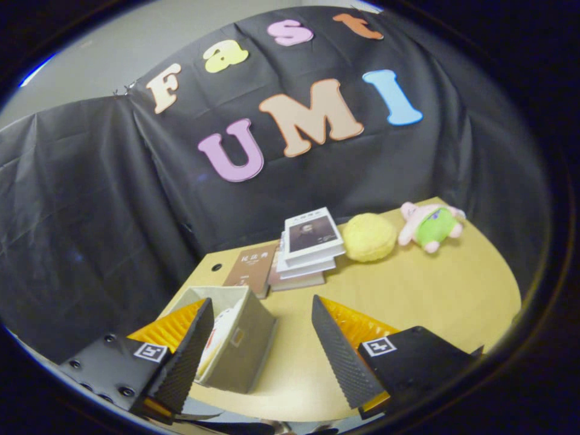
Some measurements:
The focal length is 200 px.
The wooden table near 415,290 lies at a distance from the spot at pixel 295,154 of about 72.1 cm.
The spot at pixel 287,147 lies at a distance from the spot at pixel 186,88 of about 65.1 cm.
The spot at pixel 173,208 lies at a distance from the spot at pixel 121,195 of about 33.1 cm.
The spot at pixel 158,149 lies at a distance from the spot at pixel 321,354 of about 124.5 cm.
